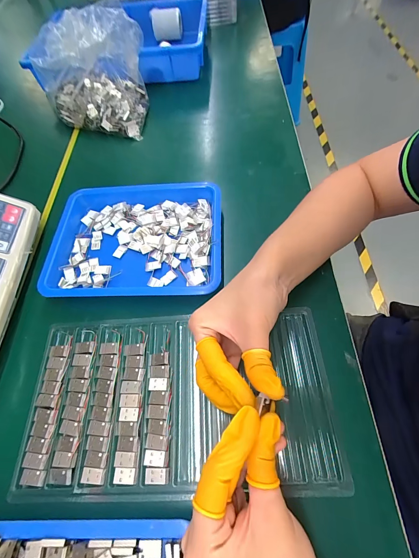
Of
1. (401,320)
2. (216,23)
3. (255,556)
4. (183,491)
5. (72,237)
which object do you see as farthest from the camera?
(216,23)

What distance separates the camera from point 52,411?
10.34 inches

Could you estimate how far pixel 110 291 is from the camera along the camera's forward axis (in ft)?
1.007

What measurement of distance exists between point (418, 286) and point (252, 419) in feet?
3.887

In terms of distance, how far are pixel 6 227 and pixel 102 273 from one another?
0.136 m

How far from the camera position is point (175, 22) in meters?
0.632

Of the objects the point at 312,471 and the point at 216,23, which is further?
the point at 216,23

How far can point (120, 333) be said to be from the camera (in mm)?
303

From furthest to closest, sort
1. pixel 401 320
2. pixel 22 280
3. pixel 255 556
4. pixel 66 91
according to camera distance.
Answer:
pixel 66 91, pixel 401 320, pixel 22 280, pixel 255 556

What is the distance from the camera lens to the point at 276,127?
1.532 feet

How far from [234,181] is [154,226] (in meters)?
0.144

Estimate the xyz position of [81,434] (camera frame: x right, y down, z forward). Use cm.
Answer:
(-12.1, 14.7, 25.2)

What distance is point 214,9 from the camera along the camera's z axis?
0.672m

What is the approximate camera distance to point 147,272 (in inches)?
13.24

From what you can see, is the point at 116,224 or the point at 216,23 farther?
the point at 216,23

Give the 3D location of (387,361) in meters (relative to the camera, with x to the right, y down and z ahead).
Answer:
(0.249, 0.115, 0.384)

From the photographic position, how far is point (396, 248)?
1.061 m

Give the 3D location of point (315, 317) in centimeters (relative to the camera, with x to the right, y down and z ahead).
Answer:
(11.4, 4.2, 29.5)

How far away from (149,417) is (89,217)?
11.15 inches

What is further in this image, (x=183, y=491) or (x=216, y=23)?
(x=216, y=23)

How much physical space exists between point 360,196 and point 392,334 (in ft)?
0.776

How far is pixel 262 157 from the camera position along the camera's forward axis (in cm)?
42.8

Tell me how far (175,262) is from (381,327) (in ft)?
1.143
